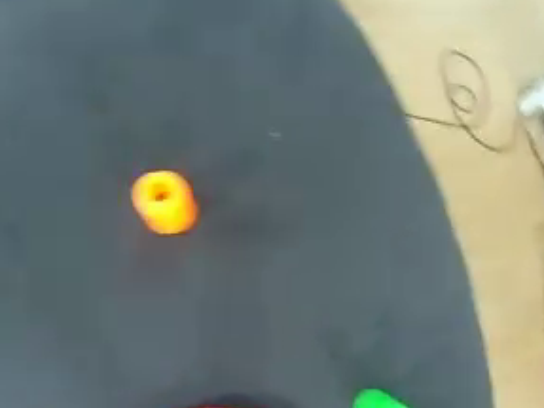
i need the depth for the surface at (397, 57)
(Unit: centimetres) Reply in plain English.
Seen from the camera, the surface at (397, 57) lies at a depth of 130.5 cm.
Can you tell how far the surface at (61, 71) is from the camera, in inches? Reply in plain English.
The range from the camera to the surface at (61, 71) is 12.1 in.
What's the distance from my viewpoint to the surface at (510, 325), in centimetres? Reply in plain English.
From the viewpoint of this photo, the surface at (510, 325) is 109.8 cm away.
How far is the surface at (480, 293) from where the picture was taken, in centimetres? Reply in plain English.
Measured from the camera, the surface at (480, 293) is 111.1 cm away.
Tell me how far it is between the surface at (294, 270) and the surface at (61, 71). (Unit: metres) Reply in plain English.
The surface at (61, 71) lies at a distance from the surface at (294, 270) of about 0.262 m.
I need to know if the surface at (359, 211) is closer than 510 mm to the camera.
yes
